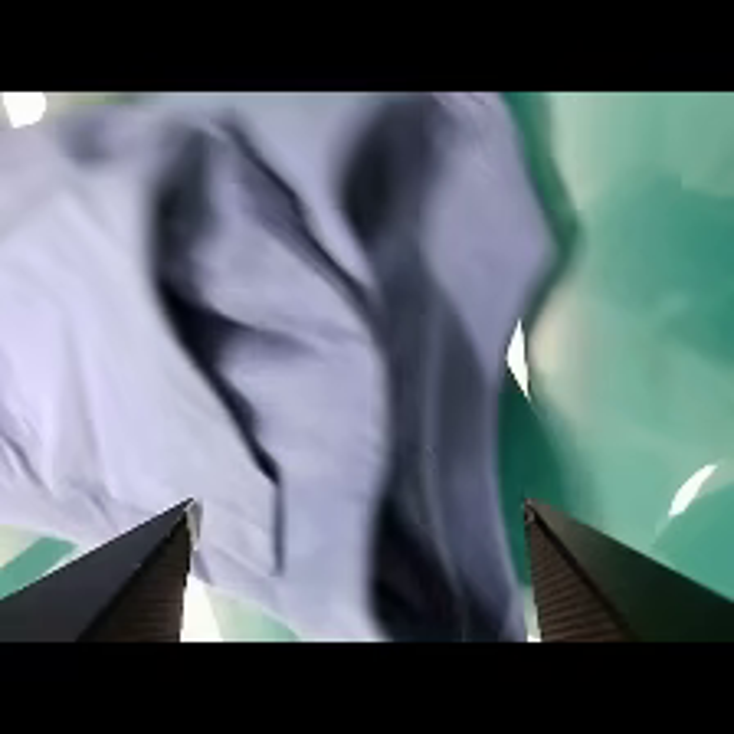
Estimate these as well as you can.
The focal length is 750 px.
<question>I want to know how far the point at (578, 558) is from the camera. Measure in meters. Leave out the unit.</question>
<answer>0.143</answer>
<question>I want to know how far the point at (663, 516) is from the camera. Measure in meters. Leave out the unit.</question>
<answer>0.211</answer>
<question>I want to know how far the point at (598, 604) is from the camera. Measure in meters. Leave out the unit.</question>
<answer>0.138</answer>
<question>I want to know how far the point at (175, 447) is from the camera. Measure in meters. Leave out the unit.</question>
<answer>0.307</answer>
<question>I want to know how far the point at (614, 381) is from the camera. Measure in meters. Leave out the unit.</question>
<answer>0.201</answer>
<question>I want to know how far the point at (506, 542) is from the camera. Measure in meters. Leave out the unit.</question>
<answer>0.244</answer>
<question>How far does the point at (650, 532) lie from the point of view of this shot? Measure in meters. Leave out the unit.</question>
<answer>0.215</answer>
